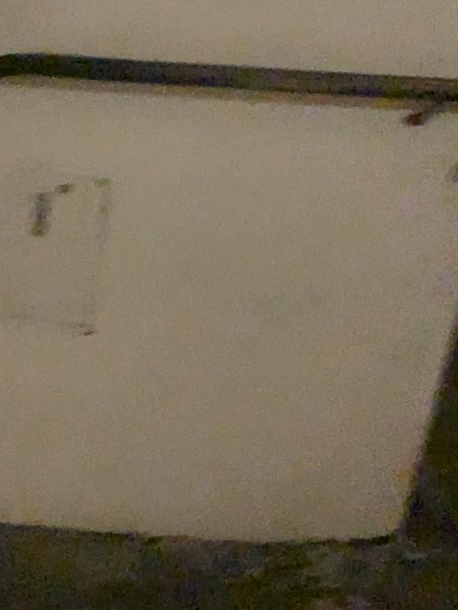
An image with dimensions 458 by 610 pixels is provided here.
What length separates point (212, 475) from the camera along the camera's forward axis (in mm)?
2016

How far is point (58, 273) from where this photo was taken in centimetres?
183

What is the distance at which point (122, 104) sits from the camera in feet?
5.58

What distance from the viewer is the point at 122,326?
1.88 meters

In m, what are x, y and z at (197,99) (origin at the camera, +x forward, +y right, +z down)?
(1.71, -0.05, -0.32)

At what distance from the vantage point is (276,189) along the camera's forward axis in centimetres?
177

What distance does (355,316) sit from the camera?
1.89 meters

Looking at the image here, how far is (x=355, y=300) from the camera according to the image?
187cm

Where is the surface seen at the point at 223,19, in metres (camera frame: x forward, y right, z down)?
(1.65, -0.01, -0.42)

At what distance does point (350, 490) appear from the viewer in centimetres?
205

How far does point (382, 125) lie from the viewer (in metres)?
1.73

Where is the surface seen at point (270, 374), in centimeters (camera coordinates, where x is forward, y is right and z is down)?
(193, 7, 12)
